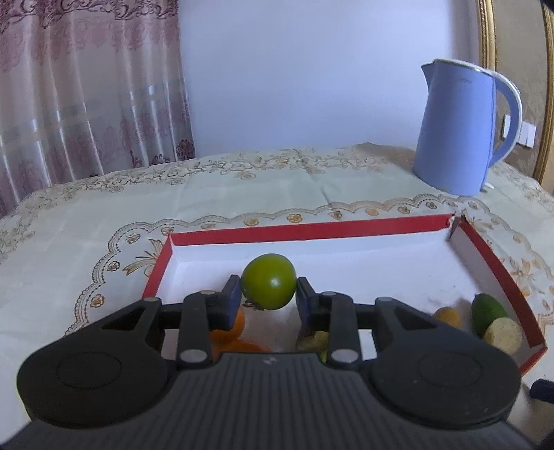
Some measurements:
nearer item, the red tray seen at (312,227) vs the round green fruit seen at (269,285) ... The round green fruit.
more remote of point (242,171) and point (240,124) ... Point (240,124).
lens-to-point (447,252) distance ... 239 millimetres.
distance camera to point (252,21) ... 818 millimetres.
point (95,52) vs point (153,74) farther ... Point (153,74).
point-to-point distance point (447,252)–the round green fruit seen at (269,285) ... 225 millimetres.
